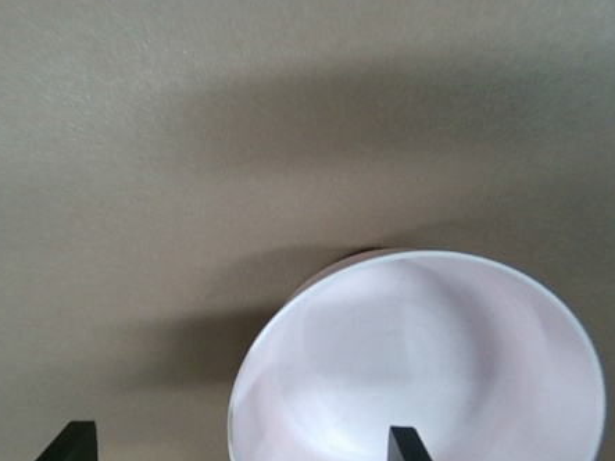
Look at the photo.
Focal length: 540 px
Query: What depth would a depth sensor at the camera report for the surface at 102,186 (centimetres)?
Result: about 18.7 cm
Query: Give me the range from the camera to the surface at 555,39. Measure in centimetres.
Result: about 18.7 cm
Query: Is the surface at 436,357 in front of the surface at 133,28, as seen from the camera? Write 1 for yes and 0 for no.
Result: 0
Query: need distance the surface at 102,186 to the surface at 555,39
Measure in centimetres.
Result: about 16.3 cm
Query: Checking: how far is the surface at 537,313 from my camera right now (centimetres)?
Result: about 18.0 cm
